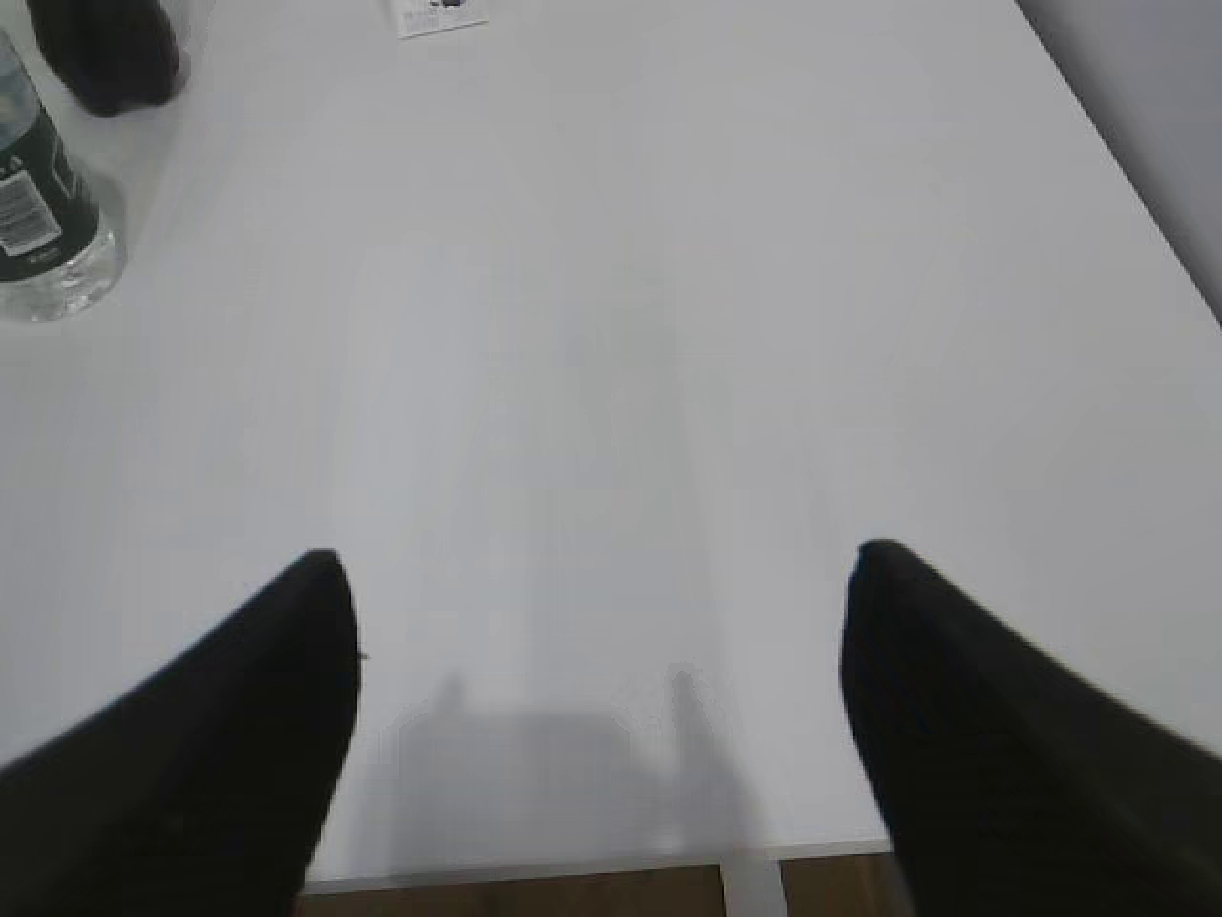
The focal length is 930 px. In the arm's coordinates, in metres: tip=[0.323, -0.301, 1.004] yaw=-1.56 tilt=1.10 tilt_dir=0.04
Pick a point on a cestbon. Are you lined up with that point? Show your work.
Cestbon: at (44, 213)
Where the gripper would land if lowered straight down: (641, 909)
Error right in the image ≈ -0.199 m
Error up in the image ≈ 0.214 m
Image right, in the arm's axes = (cos(yaw), sin(yaw)) = (cos(-1.56), sin(-1.56)) = (0.011, -1.000)
Image up, in the arm's axes = (-sin(yaw), cos(yaw)) = (1.000, 0.011)
Move = error right × image right + error up × image up = -0.199 × (0.011, -1.000) + 0.214 × (1.000, 0.011) = (0.212, 0.201) m
Goal = tip + move = (0.323, -0.301) + (0.212, 0.201) = (0.535, -0.100) m
Distance to move = √(0.212² + 0.201²) = 0.292 m
Lined up (within 0.02 m)? 0.292 ≥ 0.02, so no
